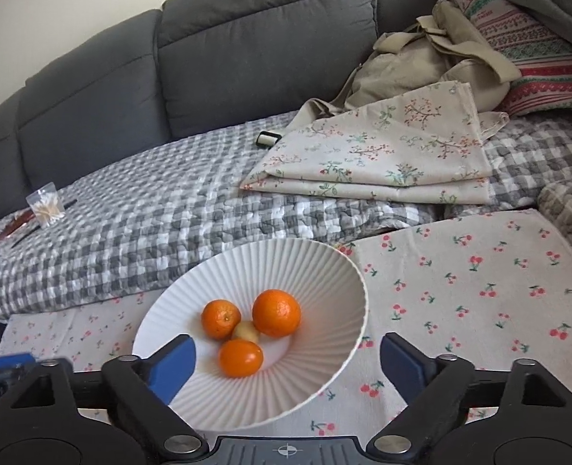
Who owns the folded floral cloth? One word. Unknown
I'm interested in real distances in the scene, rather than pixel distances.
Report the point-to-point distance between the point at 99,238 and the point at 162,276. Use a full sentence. The straight-line distance between the point at 99,238 and the point at 162,276 is 14.5 cm.
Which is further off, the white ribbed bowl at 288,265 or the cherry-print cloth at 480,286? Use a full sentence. Of the white ribbed bowl at 288,265 and the cherry-print cloth at 480,286, the camera is farther from the white ribbed bowl.
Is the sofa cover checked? Yes, it's checked.
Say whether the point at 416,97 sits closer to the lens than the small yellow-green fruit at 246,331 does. no
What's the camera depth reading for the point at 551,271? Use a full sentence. The camera depth at the point at 551,271 is 24.9 cm.
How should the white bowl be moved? Grip it gently by the rim and keep it level so nothing rolls out.
